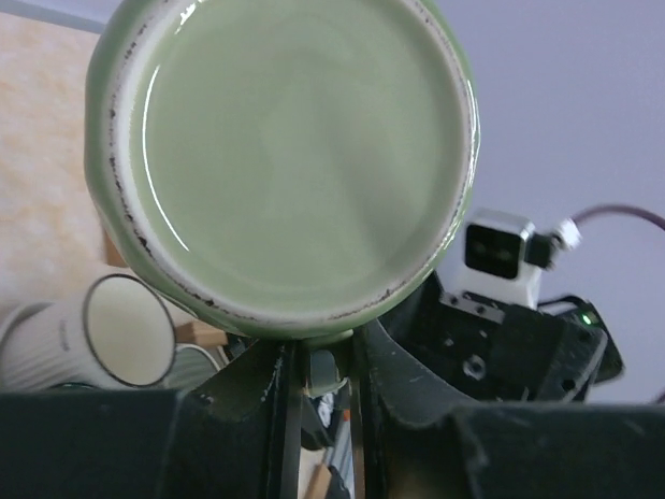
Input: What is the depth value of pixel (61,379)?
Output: It's about 12.2 inches away.
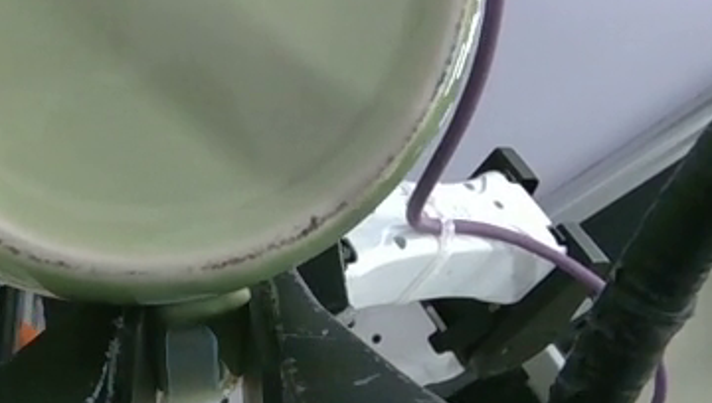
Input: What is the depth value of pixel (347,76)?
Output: It's about 3.8 inches away.
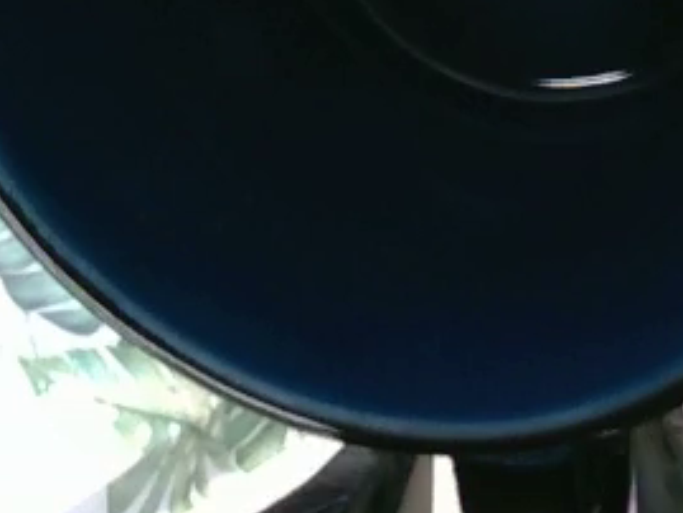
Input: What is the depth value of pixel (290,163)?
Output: It's about 5.5 inches away.
